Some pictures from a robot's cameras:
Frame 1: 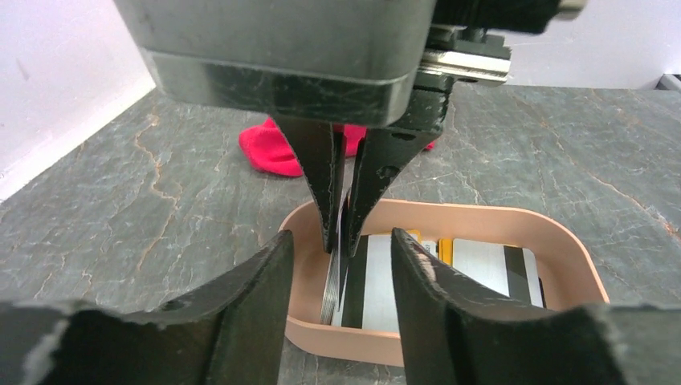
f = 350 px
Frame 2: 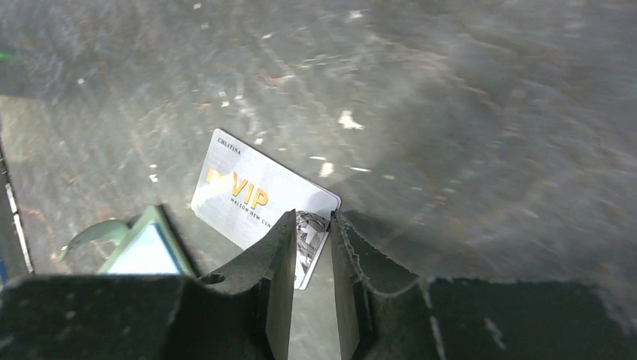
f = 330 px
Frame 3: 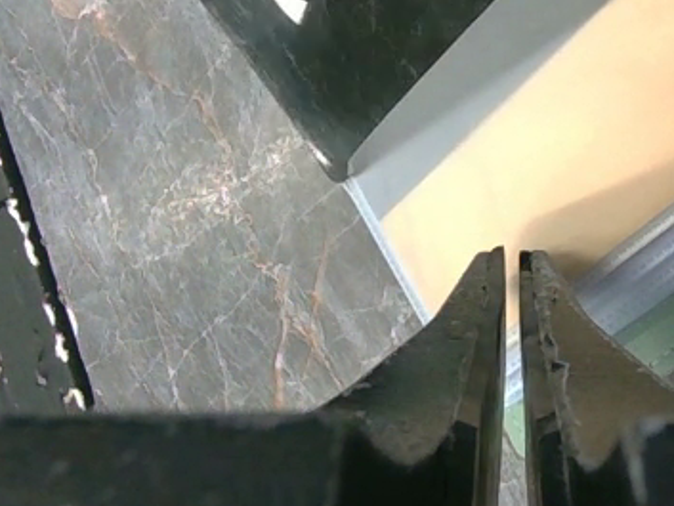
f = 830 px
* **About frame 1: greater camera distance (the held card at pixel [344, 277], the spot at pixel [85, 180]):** the spot at pixel [85, 180]
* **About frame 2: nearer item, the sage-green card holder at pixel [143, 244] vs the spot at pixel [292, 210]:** the spot at pixel [292, 210]
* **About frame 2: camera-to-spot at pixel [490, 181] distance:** 122 millimetres
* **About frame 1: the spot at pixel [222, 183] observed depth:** 338 millimetres
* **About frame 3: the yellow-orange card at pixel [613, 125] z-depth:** 135 millimetres
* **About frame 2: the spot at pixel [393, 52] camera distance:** 135 millimetres
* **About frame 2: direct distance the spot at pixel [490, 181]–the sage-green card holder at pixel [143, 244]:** 205 millimetres
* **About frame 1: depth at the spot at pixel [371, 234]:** 263 millimetres
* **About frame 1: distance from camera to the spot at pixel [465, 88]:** 462 millimetres
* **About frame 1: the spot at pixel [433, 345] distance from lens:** 77 millimetres
